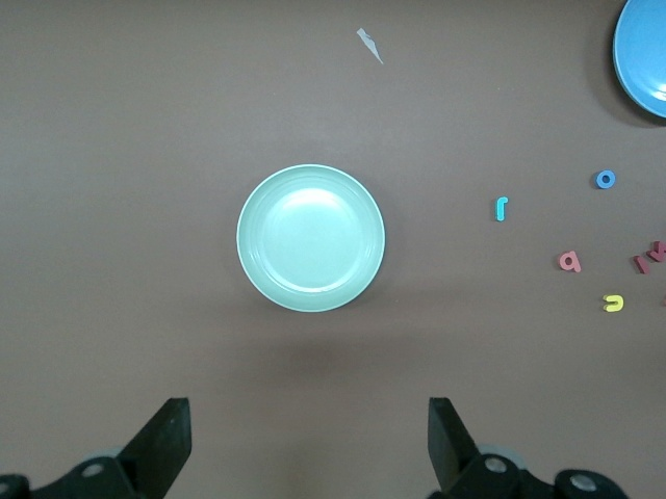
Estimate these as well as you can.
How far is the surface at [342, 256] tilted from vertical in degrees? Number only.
88
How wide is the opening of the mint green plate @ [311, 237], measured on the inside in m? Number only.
0.18
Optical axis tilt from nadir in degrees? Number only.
6
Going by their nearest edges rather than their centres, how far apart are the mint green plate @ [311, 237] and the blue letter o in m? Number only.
0.30
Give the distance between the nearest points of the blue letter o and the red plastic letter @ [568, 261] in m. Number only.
0.09
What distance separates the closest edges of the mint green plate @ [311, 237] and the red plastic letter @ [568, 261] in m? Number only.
0.25
